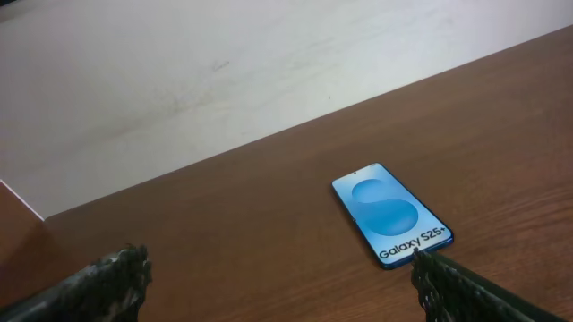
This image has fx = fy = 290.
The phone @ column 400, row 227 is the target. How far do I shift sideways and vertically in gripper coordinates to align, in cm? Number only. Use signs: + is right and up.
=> (+11.8, -12.1)
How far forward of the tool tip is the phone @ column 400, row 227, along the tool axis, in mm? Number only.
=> 169
